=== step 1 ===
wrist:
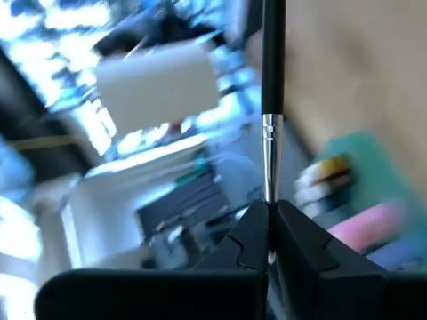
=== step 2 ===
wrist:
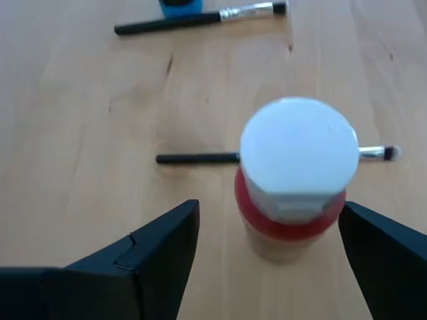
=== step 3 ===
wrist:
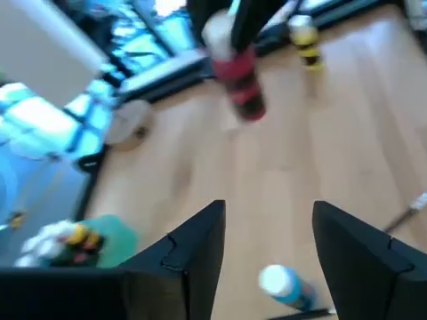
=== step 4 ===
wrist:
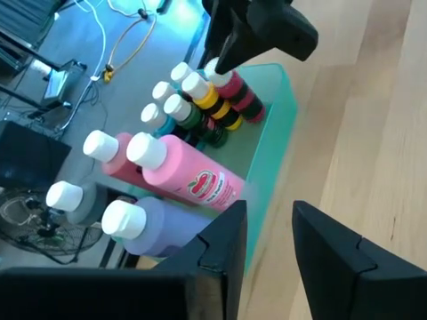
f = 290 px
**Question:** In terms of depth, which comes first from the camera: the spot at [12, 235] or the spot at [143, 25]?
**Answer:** spot at [12, 235]

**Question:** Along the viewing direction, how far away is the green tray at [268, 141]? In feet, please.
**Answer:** 1.0

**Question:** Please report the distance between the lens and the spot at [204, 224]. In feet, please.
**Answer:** 0.9

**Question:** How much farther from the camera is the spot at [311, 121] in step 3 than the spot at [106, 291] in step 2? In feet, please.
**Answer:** 1.4

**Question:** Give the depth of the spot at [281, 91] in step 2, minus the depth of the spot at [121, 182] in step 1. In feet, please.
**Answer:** -13.9

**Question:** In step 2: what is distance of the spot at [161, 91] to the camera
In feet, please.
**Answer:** 0.7

